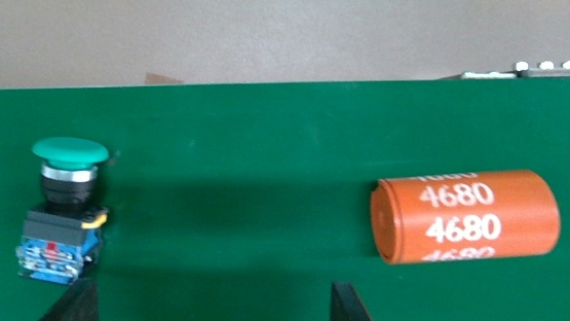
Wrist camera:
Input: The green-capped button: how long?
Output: Lengthwise, the green-capped button comes in at around 3.9 cm.
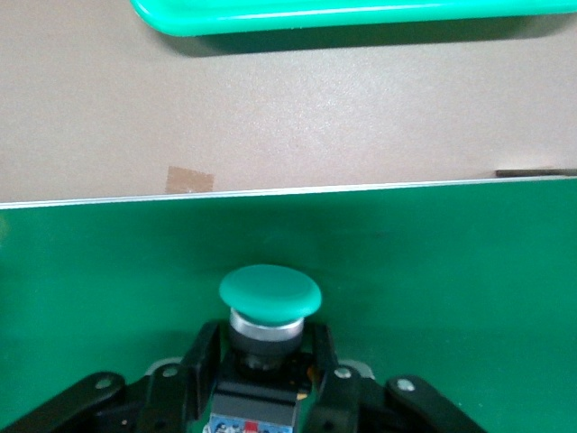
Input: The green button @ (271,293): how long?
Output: Lengthwise, the green button @ (271,293) comes in at around 3.9 cm.
